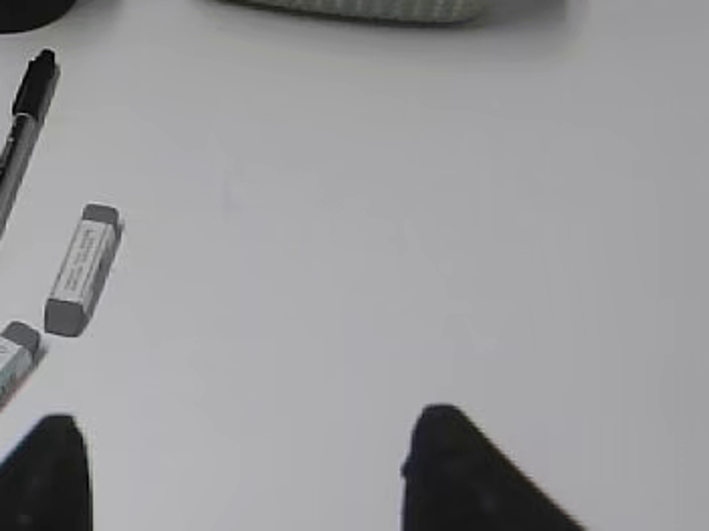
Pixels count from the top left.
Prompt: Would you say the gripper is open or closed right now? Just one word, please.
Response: Open

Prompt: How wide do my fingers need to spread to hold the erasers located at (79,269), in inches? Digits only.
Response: 0.8

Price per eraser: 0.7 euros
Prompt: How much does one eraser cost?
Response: 0.7 euros

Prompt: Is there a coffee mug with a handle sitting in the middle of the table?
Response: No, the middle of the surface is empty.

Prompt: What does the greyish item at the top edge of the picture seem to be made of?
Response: It seems to be made of a ribbed or woven material, possibly fabric.

